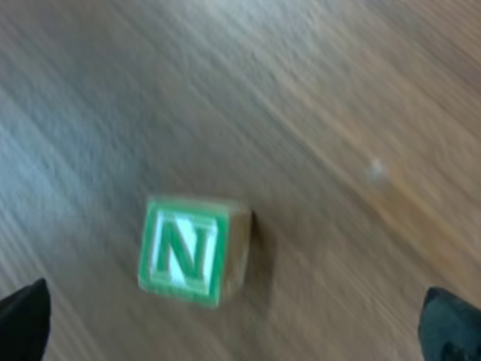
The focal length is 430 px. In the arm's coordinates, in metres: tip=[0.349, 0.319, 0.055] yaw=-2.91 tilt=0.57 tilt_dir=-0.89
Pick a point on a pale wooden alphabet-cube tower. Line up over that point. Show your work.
Pale wooden alphabet-cube tower: pixel (196, 229)
Going straight down, the gripper lands at: (281, 259)
Error right in the picture ≈ -0.022 m
Error up in the picture ≈ 0.013 m
Picture right, in the arm's axes = (cos(yaw), sin(yaw)) = (cos(-2.91), sin(-2.91)) = (-0.973, -0.230)
Picture up, in the arm's axes = (-sin(yaw), cos(yaw)) = (0.230, -0.973)
Move = error right × picture right + error up × picture up = -0.022 × (-0.973, -0.230) + 0.013 × (0.230, -0.973) = (0.024, -0.008) m
Goal = tip + move = (0.349, 0.319) + (0.024, -0.008) = (0.373, 0.311) m
Length of the move = √(0.024² + (-0.008)²) = 0.025 m
Already lined up (within 0.02 m)? 0.025 ≥ 0.02, so no
